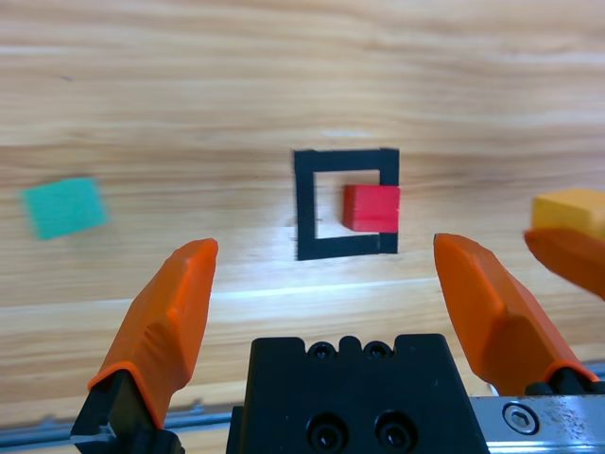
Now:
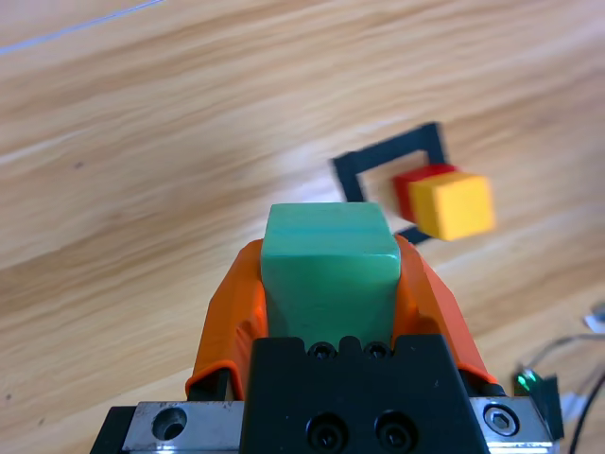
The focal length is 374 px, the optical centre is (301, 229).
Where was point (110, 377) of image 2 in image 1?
[22, 283]
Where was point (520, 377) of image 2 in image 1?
hidden
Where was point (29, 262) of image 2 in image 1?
out of view
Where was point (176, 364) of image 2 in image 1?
[90, 292]
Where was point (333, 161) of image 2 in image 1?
[294, 153]
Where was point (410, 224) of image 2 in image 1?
[350, 232]
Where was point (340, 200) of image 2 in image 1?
[292, 189]
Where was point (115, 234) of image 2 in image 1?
[77, 150]
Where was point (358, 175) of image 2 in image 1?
[315, 173]
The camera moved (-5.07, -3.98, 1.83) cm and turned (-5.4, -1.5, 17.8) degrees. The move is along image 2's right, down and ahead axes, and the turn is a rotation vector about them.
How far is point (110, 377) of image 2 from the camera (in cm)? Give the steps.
In image 1: (22, 283)
Lens distortion: small
Corrected for the turn = (22, 283) rotated by (5.4, 1.5, -17.8) degrees = (65, 325)
Parallax in y = 325 − 377 = -52 px
Pixels from centre = 325 − 229 = 96 px
Depth = (focal length × move down − pixels from centre × move ahead) ÷ parallax = (374 × (-3.98) − 96 × 1.83) ÷ (-52) = (-1488.52 − 175.68) ÷ (-52) = -1664.2 ÷ (-52) = 32.0 cm
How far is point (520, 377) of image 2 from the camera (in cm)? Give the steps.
In image 1: hidden, so can't triangulate
Depth ≈ 38.7 cm
